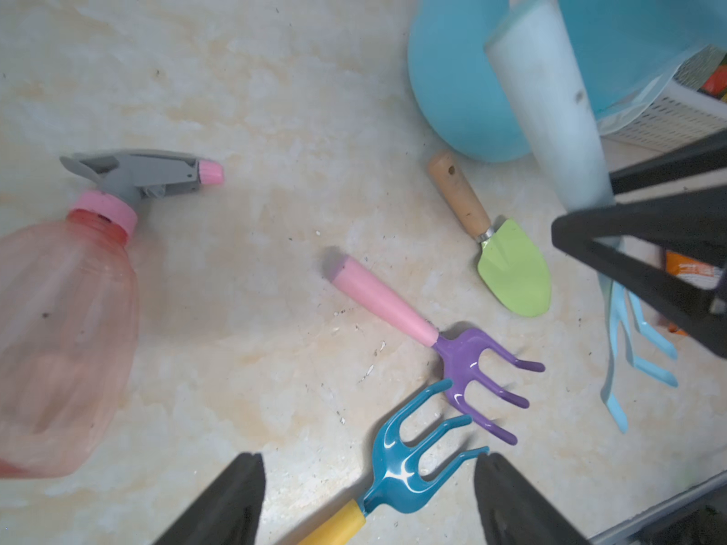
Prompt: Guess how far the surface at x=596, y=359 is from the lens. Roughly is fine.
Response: About 34 cm.

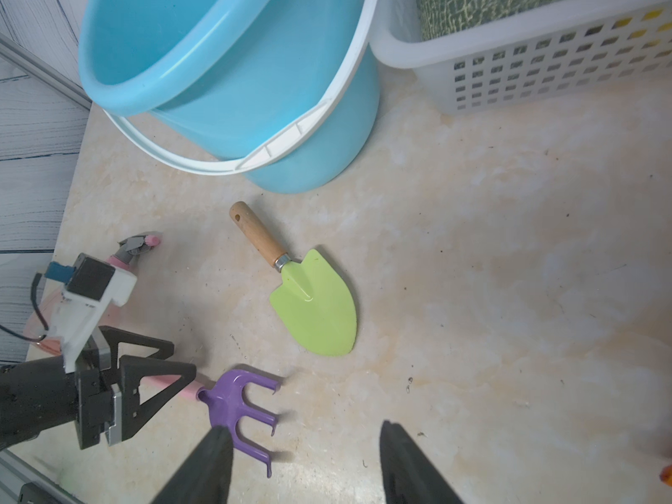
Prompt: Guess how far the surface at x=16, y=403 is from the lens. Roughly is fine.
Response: About 19 cm.

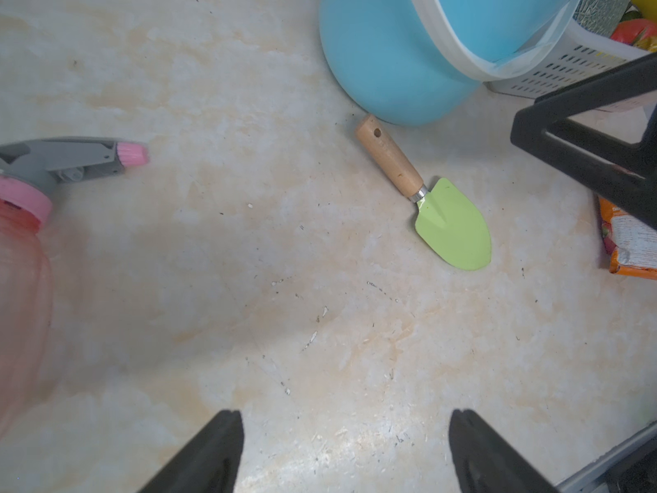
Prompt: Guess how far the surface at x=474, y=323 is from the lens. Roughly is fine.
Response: About 27 cm.

